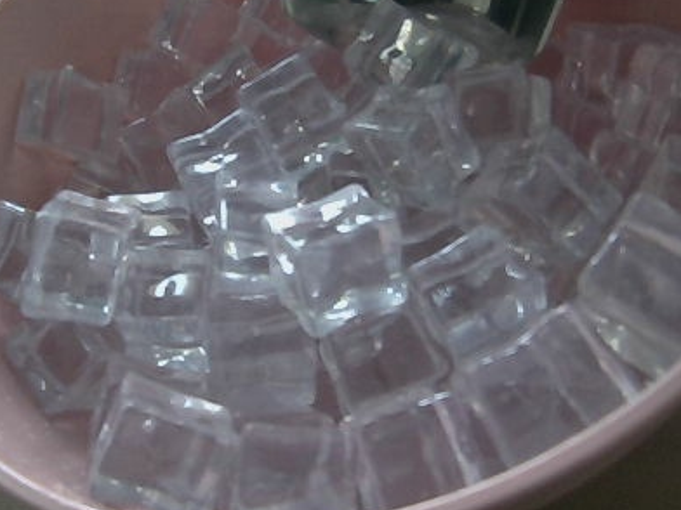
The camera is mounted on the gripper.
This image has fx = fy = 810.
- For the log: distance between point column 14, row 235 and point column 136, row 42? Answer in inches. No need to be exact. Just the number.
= 3
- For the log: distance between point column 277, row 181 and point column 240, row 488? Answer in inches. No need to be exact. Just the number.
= 3
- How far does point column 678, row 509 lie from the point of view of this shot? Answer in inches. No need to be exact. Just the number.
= 8
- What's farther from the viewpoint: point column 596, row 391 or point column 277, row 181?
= point column 277, row 181
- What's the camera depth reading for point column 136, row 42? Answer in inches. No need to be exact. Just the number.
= 9
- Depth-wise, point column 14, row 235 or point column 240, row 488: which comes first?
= point column 240, row 488
